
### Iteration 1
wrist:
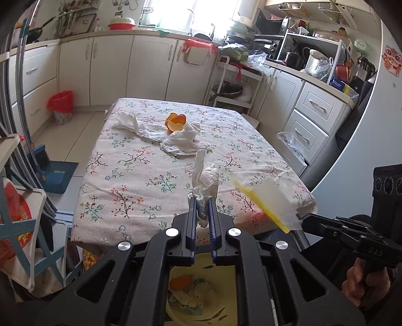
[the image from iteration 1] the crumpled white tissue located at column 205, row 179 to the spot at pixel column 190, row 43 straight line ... 122.0 centimeters

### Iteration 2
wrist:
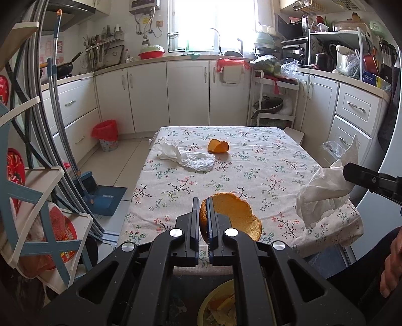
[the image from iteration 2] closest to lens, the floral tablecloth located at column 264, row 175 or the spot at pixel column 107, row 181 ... the floral tablecloth located at column 264, row 175

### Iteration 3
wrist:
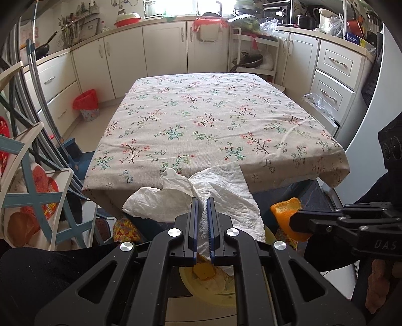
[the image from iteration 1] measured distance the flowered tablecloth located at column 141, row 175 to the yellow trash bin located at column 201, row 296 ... 45.6 centimeters
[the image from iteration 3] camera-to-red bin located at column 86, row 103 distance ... 102.4 centimeters
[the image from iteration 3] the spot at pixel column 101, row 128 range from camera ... 105.3 centimeters
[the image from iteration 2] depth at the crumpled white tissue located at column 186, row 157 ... 38.7 centimeters
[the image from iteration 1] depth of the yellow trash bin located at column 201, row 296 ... 37.5 centimeters
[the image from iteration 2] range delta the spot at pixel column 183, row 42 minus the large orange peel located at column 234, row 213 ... 128.7 centimeters
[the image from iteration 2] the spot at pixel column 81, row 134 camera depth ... 102.4 centimeters
